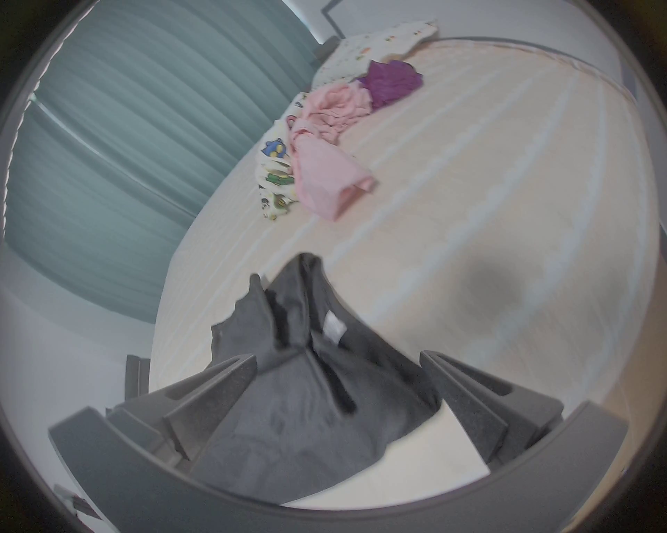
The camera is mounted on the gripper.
Q: What is the distance between the camera and the surface at (375, 240) (centimeters)?
A: 18 cm
Q: Looking at this photo, what's the depth of the surface at (370, 317) (centimeters)?
A: 15 cm
Q: Report the point-to-point distance between the surface at (375, 240) and the surface at (370, 317). Measure in centimeters.
A: 8 cm
Q: How far away from the viewer does the surface at (455, 140) sit (centimeters)?
A: 17 cm
